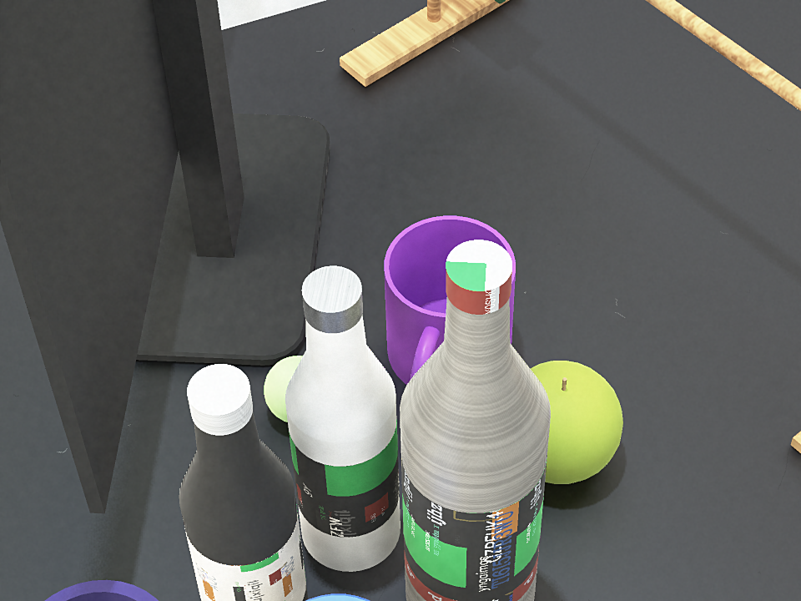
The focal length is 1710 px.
Query: Looking at this photo, what's the depth of the bottle at (474, 446) (millimeters)?
Result: 828 millimeters
Query: What's the straight distance from the point at (171, 212) over to the monitor at (108, 199) (millimeters)?
Result: 287 millimeters
Query: What's nearer the camera in this picture, the point at (277, 435) or the monitor at (108, 199)?
Result: the monitor at (108, 199)
Query: Estimate the camera's range to the point at (541, 476). (Unit: millimeters)
Result: 877 millimeters
Query: Is it the case that the point at (405, 87) is closer to the camera than the point at (183, 29)?
Result: no
